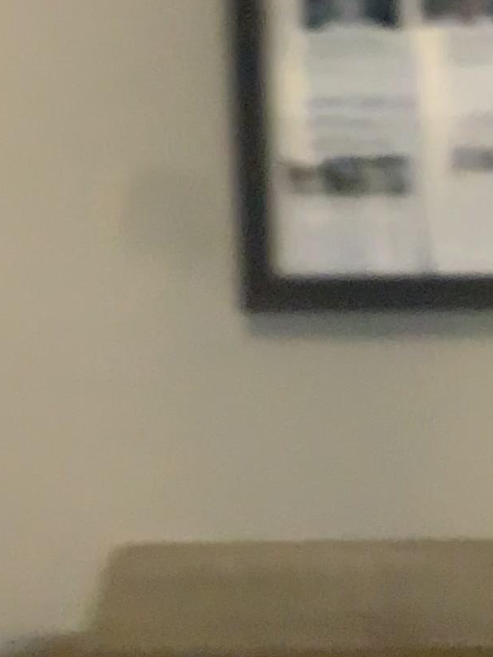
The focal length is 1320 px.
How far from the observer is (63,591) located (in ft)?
6.95

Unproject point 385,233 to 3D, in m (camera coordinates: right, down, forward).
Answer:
(0.20, -0.13, 1.86)

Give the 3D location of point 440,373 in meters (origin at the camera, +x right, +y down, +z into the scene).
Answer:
(0.28, 0.07, 1.94)

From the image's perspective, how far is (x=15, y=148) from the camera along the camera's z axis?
74.4 inches

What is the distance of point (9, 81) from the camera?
186 centimetres

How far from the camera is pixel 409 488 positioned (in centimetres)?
201

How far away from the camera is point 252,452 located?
6.63ft

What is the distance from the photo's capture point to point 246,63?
182cm

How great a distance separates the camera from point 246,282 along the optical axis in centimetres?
191

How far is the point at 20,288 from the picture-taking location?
1.96 metres

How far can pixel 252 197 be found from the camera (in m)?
1.87
